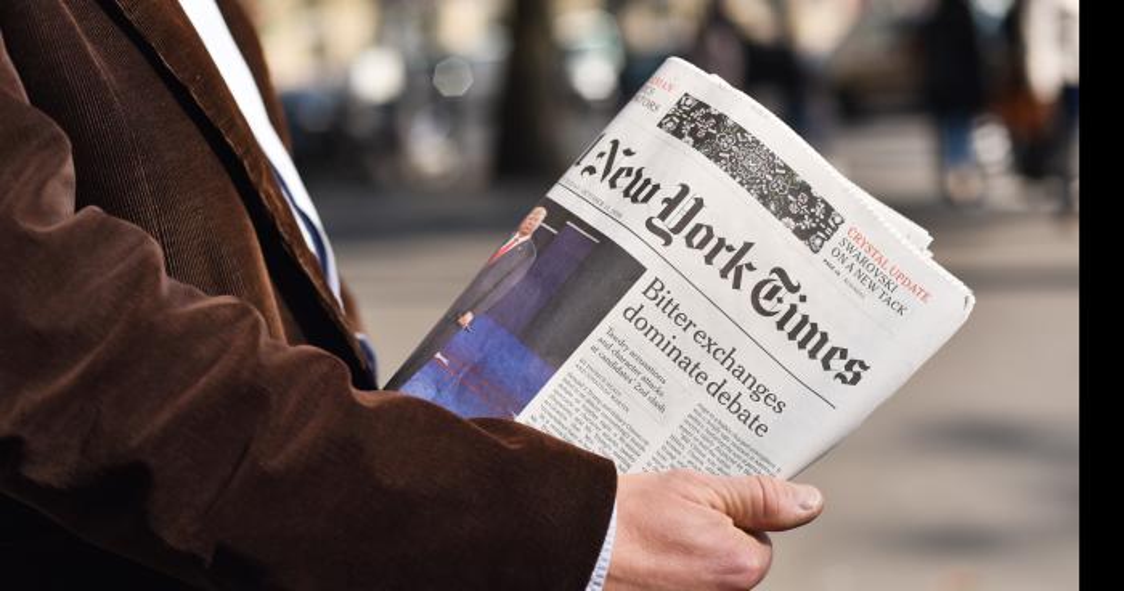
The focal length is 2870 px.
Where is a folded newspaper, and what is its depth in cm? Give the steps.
Location: (692, 294)
Endpoints: (394, 376), (957, 280)
Span in the image = √((957 − 394)² + (376 − 280)²) = 571 px
Actual span ≈ 31.0 cm
Depth = focal length × actual span / span in the image = 2870 × 31.0 / 571 = 155.8 cm
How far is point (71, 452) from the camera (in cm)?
138.2
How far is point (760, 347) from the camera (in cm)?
154.1
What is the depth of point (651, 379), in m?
1.555
